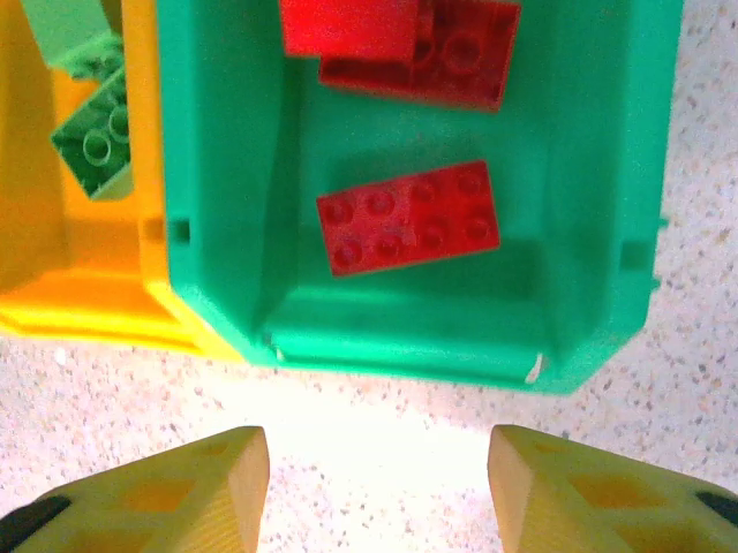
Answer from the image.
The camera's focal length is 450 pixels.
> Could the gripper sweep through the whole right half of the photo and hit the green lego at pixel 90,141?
no
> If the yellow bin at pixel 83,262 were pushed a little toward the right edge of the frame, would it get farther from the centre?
no
